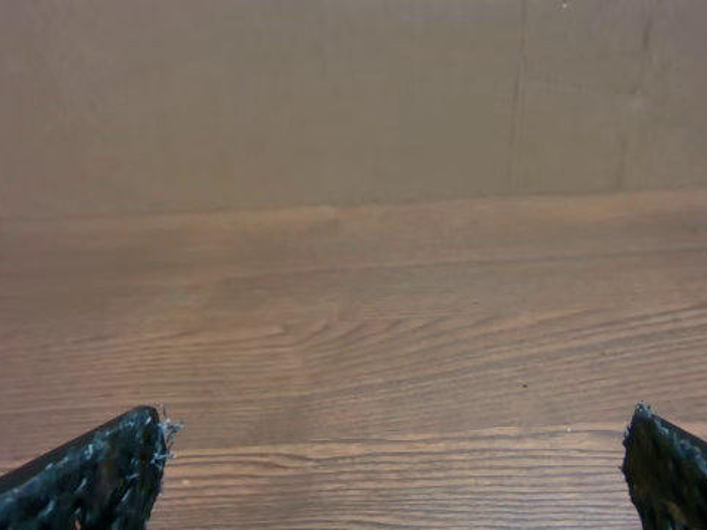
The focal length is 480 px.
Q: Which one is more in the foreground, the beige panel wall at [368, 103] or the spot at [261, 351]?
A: The closer one is the spot at [261, 351].
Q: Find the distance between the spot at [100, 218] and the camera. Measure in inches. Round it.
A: It's about 26 in away.
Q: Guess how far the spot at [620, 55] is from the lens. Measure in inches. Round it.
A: Looks like 21 in.
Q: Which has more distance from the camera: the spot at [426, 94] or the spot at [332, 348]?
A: That would be the spot at [426, 94].
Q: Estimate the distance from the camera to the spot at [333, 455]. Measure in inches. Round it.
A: 12 in from the camera.
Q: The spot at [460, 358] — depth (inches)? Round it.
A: The camera is 14 in from the spot at [460, 358].
